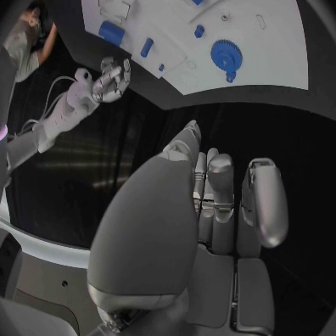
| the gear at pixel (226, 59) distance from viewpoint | 15.8 cm |
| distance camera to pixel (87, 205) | 100.0 cm |
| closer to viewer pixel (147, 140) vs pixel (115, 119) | pixel (115, 119) |
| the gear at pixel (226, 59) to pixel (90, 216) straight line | 140.8 cm |
